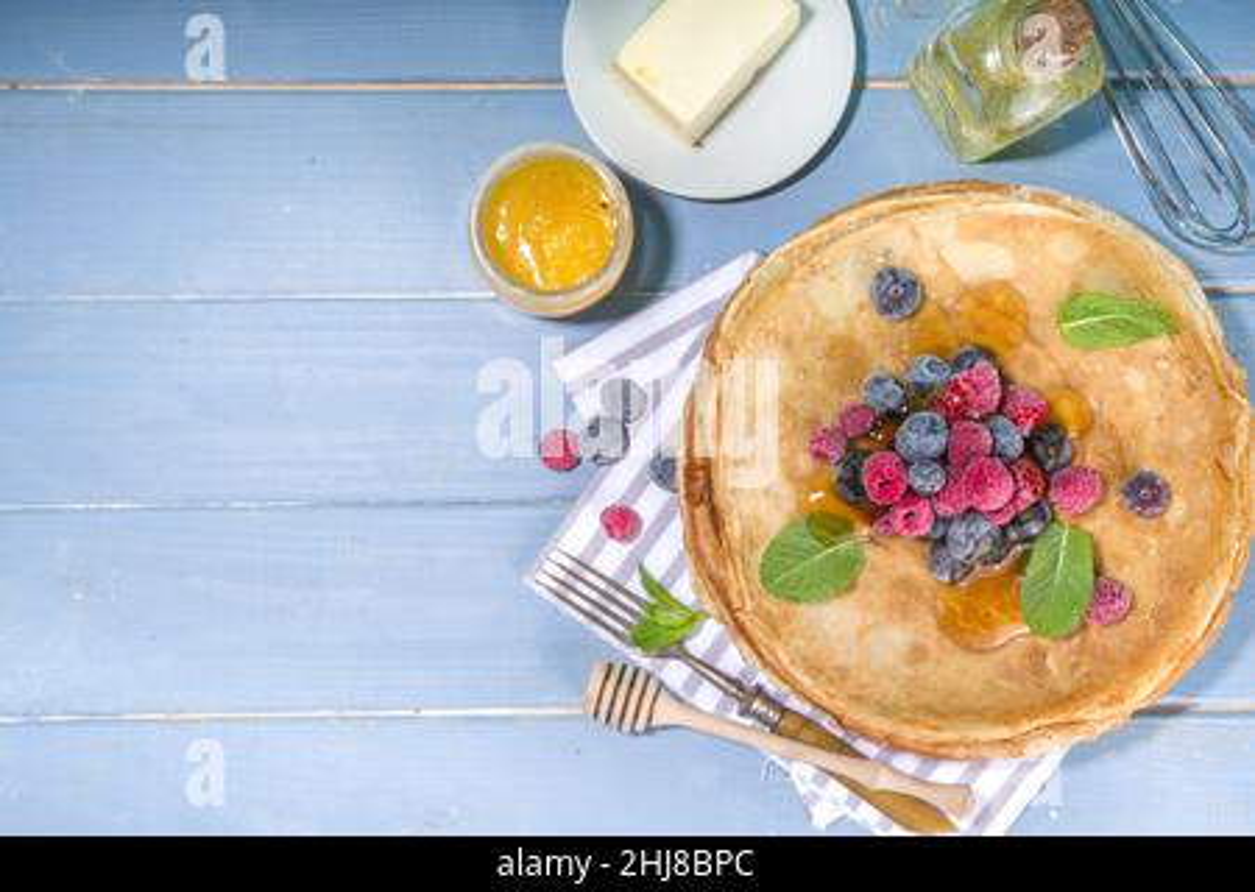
Based on the photo, the length of the metal fork at (751, 701) is estimated at 0.20 m.
The estimated length of the fork tine at (584, 606) is 0.05 m.
The mint leaf at (1058, 581) measures 0.03 m across.
